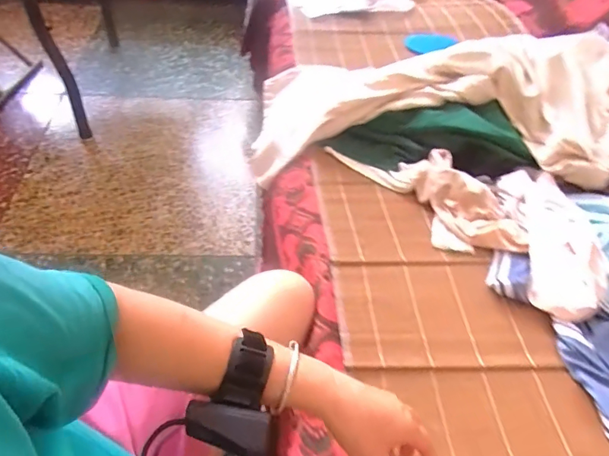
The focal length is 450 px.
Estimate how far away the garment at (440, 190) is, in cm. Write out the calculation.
Opposite edges: (325, 148), (527, 250)
Actual span ~ 37.2 cm
Apparent span = sqrt((527 - 325)**2 + (250 - 148)**2) = 226 px
Distance = focal length * actual span / apparent span = 450 * 37.2 / 226 = 74.1 cm
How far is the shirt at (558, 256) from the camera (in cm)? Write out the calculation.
Opposite edges: (533, 171), (580, 321)
Actual span ~ 23.3 cm
Apparent span = sqrt((580 - 533)**2 + (321 - 171)**2) = 157 px
Distance = focal length * actual span / apparent span = 450 * 23.3 / 157 = 66.8 cm
